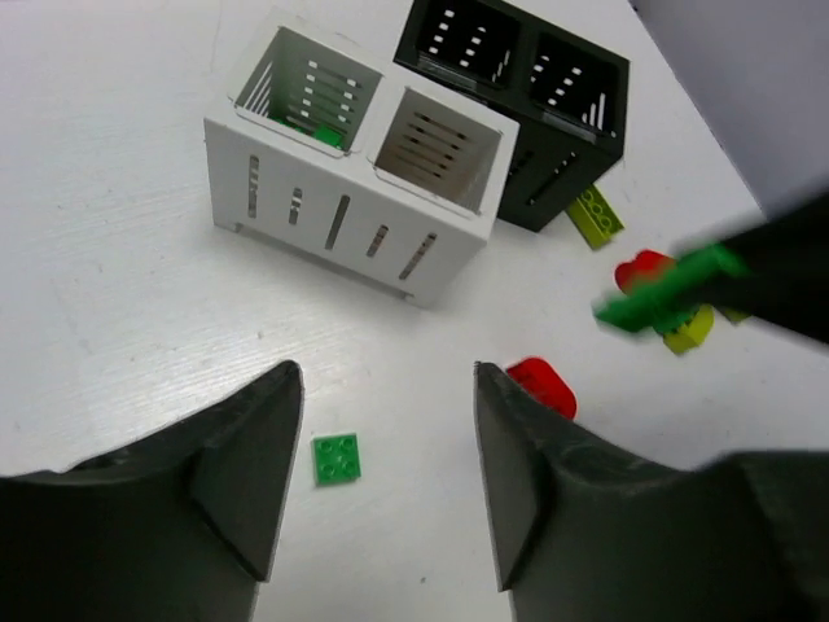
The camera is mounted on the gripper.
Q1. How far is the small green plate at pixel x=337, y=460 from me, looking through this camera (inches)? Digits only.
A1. 14.3

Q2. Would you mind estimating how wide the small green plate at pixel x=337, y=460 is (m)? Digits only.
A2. 0.032

